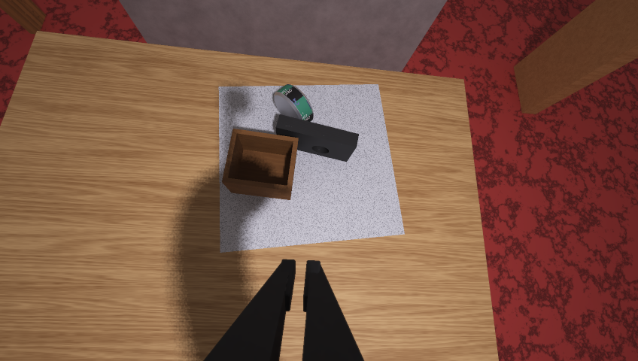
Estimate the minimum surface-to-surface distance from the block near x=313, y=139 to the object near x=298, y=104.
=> approx. 0.7 cm
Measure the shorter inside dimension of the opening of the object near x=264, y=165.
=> approx. 8.0 cm
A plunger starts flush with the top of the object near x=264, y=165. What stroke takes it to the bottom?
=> approx. 7.5 cm
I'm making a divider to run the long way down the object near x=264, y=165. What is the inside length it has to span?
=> approx. 9.8 cm
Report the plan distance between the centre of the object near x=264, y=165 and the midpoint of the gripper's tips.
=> approx. 17.1 cm
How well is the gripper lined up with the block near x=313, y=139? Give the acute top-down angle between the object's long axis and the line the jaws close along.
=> approx. 10 degrees
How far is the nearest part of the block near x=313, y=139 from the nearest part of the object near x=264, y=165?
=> approx. 1.0 cm
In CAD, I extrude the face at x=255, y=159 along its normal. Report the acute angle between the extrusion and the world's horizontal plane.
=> approx. 90 degrees
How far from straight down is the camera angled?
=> approx. 17 degrees
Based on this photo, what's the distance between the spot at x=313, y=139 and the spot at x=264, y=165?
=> approx. 11.5 cm
